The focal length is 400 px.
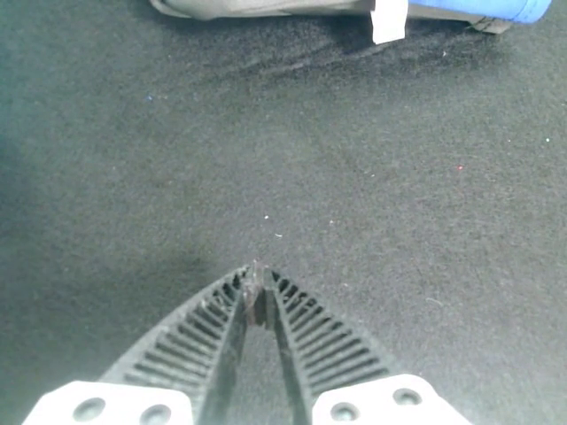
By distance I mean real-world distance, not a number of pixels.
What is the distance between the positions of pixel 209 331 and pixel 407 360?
0.309 ft

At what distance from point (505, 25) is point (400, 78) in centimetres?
6.2

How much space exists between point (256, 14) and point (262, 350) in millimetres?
135

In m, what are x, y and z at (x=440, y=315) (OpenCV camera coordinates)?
(0.065, 0.044, 0.162)

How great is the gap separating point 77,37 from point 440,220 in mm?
181

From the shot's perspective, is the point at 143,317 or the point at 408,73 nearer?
the point at 143,317

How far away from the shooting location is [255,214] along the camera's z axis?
16.7 cm

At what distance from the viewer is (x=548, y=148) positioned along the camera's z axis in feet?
0.619

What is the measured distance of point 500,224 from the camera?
0.176 m

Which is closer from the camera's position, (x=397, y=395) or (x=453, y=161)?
(x=397, y=395)

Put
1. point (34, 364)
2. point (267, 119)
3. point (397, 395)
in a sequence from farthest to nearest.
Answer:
point (267, 119), point (34, 364), point (397, 395)

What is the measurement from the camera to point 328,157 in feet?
0.583

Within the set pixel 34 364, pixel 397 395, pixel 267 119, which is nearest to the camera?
pixel 397 395

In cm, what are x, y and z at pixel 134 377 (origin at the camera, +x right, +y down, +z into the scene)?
(-2.9, 3.4, 8.1)

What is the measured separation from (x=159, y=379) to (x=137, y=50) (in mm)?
152

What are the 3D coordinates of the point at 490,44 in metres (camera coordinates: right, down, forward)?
(0.106, -0.081, 0.203)

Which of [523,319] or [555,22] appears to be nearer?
[523,319]

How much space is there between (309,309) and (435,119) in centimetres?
12.6

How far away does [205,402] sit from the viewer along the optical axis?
0.079 metres

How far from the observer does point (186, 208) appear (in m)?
0.165

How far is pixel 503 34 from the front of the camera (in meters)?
0.205

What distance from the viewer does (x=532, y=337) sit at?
163 mm

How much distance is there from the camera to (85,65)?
0.179 meters
